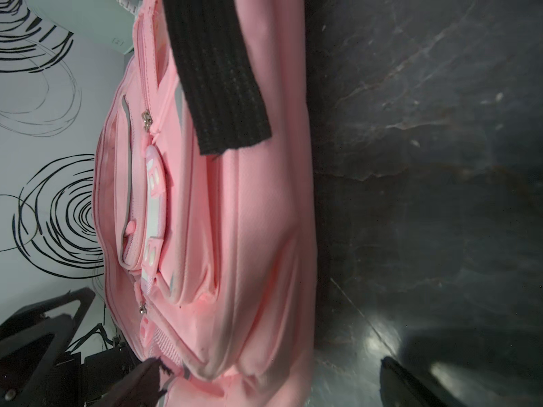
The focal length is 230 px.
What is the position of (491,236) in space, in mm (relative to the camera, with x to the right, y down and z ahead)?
(74, 10, 76)

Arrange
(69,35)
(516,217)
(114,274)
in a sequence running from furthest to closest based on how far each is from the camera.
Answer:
(69,35) → (114,274) → (516,217)

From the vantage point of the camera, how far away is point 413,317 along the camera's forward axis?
0.313ft

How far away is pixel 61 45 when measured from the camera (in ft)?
1.62

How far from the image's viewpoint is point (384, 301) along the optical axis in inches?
4.09

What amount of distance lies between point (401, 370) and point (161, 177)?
0.14 meters

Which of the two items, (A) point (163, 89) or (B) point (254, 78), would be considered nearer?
(B) point (254, 78)

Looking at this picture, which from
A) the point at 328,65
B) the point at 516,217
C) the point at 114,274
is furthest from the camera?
the point at 114,274

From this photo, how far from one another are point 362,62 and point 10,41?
27.32 inches

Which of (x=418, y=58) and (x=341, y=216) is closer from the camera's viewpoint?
(x=418, y=58)

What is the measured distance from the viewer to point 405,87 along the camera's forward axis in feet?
0.30

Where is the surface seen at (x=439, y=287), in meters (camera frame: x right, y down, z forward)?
(0.065, 0.030, 0.088)

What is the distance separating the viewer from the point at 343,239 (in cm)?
11.7

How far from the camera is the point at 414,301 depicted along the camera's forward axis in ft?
0.31

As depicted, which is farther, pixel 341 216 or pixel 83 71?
pixel 83 71

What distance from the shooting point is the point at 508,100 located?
0.232 ft

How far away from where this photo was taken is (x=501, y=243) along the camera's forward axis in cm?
7.4

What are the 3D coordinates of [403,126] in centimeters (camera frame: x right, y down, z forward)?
(5.4, -2.9, 9.3)

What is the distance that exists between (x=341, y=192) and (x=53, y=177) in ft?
2.09

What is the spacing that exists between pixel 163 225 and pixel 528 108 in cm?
16.2

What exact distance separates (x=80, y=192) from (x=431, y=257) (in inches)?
25.85

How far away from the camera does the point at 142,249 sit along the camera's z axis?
194 millimetres

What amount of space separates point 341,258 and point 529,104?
8.5 centimetres
